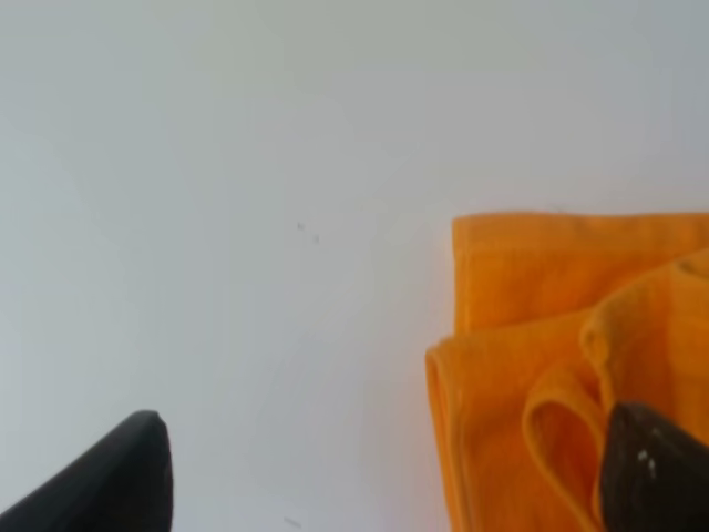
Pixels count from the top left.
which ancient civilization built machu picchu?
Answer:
the inca
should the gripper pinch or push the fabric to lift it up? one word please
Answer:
pinch
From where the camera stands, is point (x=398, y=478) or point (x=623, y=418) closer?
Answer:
The closer one is point (x=623, y=418).
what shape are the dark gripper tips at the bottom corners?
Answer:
rounded
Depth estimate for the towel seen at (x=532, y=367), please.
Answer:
Its depth is about 24.6 cm.
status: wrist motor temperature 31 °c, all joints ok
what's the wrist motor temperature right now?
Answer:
the wrist motor is at 31 °c.
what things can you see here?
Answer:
there's an orange cloth on a pale, plain surface, with dark gripper fingers at the bottom edge.
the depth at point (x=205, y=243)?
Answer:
It's 27.7 cm away.
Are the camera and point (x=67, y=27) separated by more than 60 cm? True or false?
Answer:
False.
